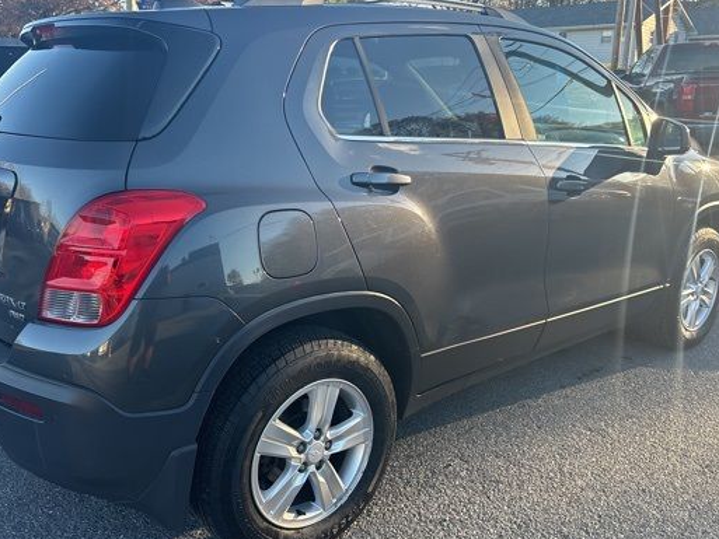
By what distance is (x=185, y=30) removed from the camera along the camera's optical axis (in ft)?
7.72

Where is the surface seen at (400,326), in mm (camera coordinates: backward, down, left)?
(-2688, 210, -149)

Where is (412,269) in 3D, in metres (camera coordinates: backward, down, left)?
(-2.66, 0.00, -0.19)

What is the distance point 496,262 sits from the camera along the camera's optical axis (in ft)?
9.85

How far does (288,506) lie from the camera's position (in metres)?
2.53

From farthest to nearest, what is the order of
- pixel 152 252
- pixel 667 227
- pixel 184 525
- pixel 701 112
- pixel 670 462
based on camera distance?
pixel 701 112 → pixel 667 227 → pixel 670 462 → pixel 184 525 → pixel 152 252

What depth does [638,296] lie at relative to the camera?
3892 mm

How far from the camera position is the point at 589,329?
12.0 ft

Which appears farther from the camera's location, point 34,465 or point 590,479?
point 590,479

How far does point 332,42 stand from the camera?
8.46 feet

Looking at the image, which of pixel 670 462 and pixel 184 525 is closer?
pixel 184 525

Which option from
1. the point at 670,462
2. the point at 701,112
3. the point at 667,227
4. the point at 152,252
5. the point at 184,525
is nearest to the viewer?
the point at 152,252

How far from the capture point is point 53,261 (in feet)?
6.97

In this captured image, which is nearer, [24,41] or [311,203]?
[311,203]

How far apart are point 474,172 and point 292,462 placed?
1.30 metres

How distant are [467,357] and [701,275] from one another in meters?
2.21

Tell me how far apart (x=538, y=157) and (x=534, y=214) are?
10.3 inches

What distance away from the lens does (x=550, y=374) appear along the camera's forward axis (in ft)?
13.5

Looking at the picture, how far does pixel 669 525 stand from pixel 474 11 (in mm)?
2277

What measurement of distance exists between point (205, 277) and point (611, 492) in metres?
1.91

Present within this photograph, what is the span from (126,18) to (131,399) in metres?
1.30

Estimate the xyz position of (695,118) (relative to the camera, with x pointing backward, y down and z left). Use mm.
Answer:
(-10812, -2245, -4985)

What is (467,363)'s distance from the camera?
120 inches
